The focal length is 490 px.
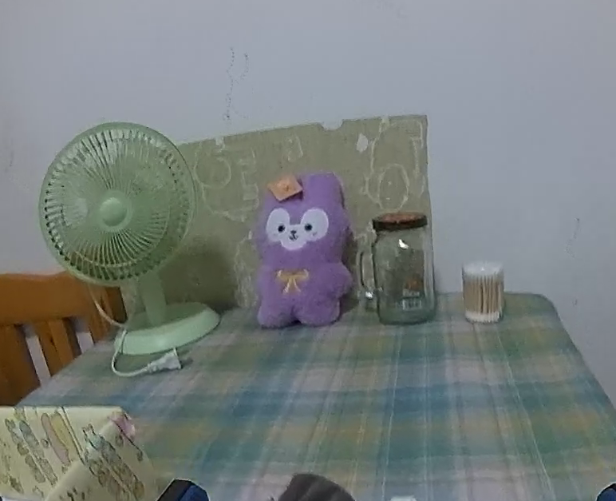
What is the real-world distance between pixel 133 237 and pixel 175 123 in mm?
253

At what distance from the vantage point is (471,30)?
2.144 feet

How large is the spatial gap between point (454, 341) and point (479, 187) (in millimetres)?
259

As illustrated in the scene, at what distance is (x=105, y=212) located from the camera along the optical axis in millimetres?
595

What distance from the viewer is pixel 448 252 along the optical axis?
28.78 inches

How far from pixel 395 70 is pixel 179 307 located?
0.501 metres

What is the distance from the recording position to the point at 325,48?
0.709 meters

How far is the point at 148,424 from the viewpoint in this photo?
472mm

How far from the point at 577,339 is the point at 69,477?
0.746 meters

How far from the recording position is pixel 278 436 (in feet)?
1.369

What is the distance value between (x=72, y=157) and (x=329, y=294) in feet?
1.326

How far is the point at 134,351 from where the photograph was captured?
68.6 cm

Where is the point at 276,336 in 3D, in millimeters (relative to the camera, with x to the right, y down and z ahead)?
(-44, 117, 670)

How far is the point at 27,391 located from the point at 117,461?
0.883 m

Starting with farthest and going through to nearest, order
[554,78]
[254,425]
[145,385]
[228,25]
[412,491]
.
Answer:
[228,25], [554,78], [145,385], [254,425], [412,491]

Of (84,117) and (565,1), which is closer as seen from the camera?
(565,1)

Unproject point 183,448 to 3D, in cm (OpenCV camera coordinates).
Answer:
(-12.2, 17.6, 42.1)

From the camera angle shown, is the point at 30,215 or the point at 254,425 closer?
the point at 254,425

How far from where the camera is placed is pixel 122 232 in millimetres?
610

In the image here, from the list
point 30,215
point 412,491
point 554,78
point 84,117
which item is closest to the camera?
point 412,491

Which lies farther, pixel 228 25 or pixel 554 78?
pixel 228 25

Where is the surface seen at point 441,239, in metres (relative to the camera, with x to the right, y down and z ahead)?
(0.201, -0.019, 0.729)

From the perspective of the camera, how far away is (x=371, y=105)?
713 mm
